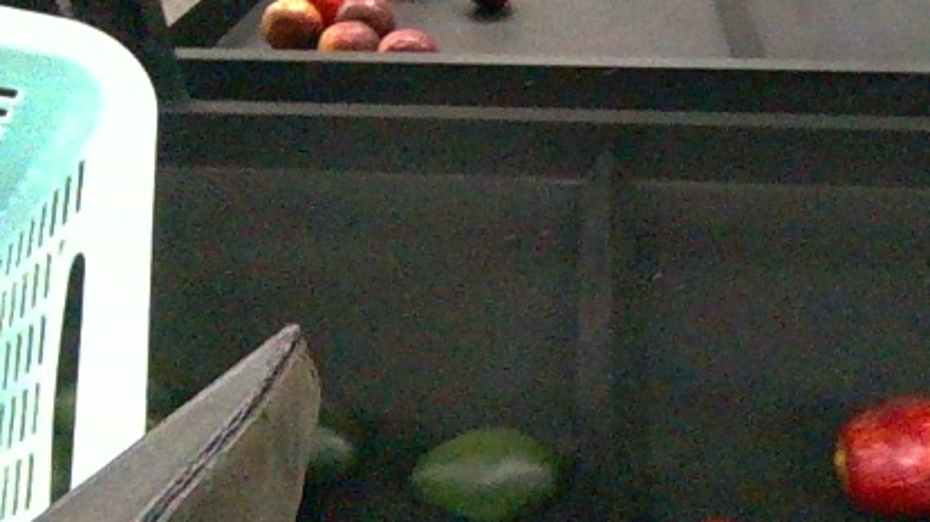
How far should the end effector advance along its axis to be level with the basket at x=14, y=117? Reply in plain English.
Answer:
Along the tool axis, the basket at x=14, y=117 sits beyond the tool tip by 26.1 cm.
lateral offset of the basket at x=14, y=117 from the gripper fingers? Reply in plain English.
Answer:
To line the gripper up with the basket at x=14, y=117, it needs to move 25.7 cm to the left.
